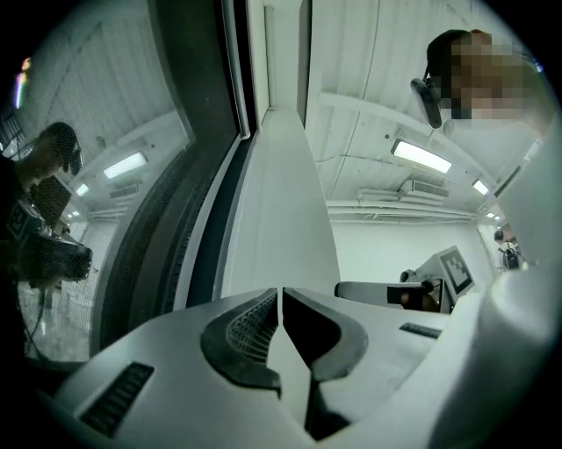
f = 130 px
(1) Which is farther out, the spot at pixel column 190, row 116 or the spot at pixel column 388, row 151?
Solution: Looks like the spot at pixel column 388, row 151.
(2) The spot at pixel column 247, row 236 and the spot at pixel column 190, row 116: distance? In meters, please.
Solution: roughly 0.283 m
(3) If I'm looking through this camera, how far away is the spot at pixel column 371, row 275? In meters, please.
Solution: 1.986 m.
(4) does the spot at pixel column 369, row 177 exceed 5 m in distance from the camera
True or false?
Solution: False
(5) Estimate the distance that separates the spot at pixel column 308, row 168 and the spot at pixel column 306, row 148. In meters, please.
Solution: About 0.144 m.
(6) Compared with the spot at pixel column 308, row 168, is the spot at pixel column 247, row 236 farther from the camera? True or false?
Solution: False
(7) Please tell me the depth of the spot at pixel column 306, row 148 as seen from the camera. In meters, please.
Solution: The camera is 0.489 m from the spot at pixel column 306, row 148.
